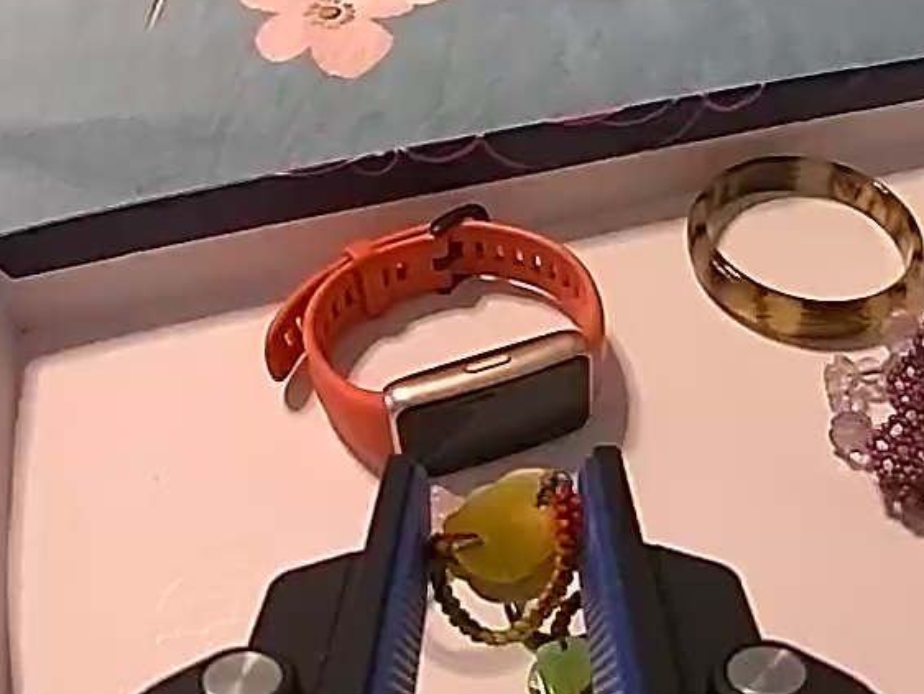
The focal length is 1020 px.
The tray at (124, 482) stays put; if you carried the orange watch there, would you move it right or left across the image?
left
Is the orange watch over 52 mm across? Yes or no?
yes
